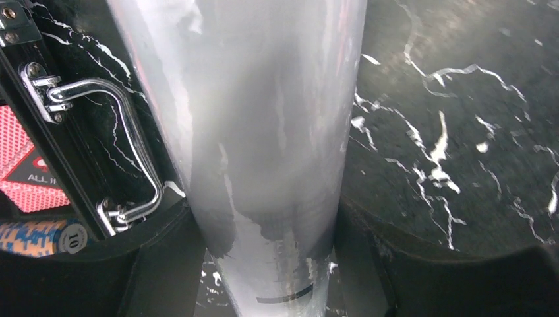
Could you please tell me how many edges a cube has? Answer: 12 edges
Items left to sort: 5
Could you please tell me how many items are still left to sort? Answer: 5 items
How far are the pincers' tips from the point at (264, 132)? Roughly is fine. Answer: Around 9 centimetres to the point at (264, 132).
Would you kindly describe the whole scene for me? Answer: A glossy, whitish-grey object fills the middle of the view, with dark gripper fingers on either side of it near the bottom. Behind it is a black surface with white marble-like veins. On the left is the edge of a black case with a silver metal handle, beside a red patterned item and a blue roll with markings.
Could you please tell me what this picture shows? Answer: A shiny, pale grey object sits between two black gripper fingers above a dark marbled surface, with part of a black case visible on the left.
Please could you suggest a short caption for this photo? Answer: Gripper with shiny pale object over black marble
